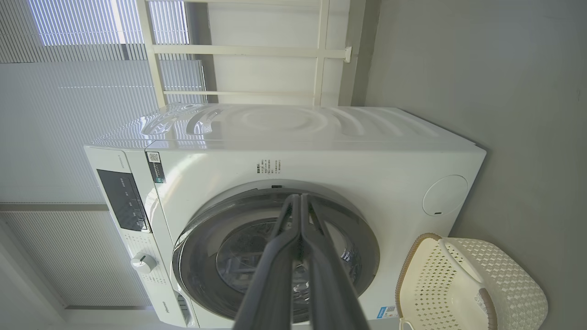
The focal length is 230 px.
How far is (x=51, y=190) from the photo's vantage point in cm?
125.6

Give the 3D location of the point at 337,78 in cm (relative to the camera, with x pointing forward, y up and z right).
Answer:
(110.7, 42.2, 22.0)

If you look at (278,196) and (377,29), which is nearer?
(278,196)

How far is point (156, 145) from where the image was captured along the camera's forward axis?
396 millimetres

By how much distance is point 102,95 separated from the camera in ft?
3.453

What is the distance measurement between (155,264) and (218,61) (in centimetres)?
87.2

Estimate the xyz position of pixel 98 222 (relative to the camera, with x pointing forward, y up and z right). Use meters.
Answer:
(1.361, -0.368, -1.210)

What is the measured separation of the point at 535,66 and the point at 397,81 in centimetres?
46.2

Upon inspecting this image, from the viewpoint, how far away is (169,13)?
0.921 meters

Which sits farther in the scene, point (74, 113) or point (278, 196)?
point (74, 113)

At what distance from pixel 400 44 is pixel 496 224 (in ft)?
2.089

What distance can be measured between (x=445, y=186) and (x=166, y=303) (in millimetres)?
720

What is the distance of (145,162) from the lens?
392 mm

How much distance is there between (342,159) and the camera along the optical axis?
1.364ft

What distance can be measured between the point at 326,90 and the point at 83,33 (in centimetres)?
113.4

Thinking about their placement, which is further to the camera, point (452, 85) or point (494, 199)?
point (452, 85)

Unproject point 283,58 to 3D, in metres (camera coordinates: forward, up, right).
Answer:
(1.037, 0.485, -0.044)

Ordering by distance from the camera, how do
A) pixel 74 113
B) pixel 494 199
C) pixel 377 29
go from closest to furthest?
pixel 494 199
pixel 377 29
pixel 74 113

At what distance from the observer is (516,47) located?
38.8cm

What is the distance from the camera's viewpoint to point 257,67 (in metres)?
1.044

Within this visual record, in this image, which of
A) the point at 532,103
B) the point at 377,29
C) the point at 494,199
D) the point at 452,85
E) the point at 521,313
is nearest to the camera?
the point at 521,313

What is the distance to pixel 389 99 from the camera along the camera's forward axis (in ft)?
2.809

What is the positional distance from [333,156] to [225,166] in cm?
19.8
